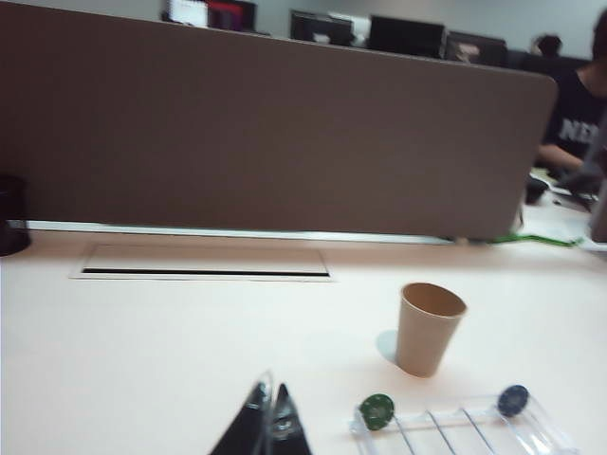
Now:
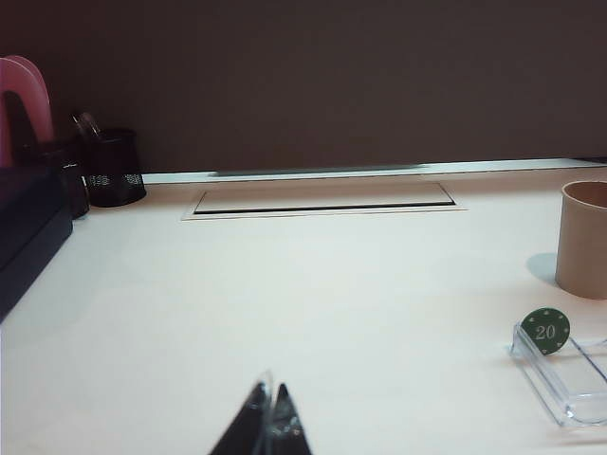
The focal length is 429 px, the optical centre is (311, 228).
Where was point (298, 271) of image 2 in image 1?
[183, 344]
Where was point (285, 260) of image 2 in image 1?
[173, 331]
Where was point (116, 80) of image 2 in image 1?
[9, 128]
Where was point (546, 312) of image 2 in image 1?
[378, 397]
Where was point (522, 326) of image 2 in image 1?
[359, 408]
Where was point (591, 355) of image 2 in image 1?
[407, 430]
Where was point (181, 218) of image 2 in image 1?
[69, 276]
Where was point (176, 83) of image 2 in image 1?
[75, 139]
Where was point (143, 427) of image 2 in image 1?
out of view
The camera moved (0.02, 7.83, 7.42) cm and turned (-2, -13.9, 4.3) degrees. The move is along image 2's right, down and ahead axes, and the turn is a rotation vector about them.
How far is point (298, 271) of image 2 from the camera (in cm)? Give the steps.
In image 1: (183, 344)
Lens distortion: small
Without the rotation = (183, 344) rotated by (2, 13.9, -4.3) degrees = (299, 329)
Disparity in y = 329 − 271 = 58 px
Pixels from centre = 329 − 228 = 101 px
Depth = (focal length × move down − pixels from centre × move ahead) / disparity = (429 × 7.83 − 101 × 7.42) / 58 = (3359.07 − 749.42) / 58 = 2609.65 / 58 = 45.0 cm
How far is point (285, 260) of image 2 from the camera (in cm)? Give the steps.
In image 1: (173, 331)
Lens distortion: small
Without the rotation = (173, 331) rotated by (2, 13.9, -4.3) degrees = (289, 317)
Disparity in y = 317 − 260 = 57 px
Pixels from centre = 317 − 228 = 89 px
Depth = (focal length × move down − pixels from centre × move ahead) / disparity = (429 × 7.83 − 89 × 7.42) / 57 = (3359.07 − 660.38) / 57 = 2698.69 / 57 = 47.3 cm
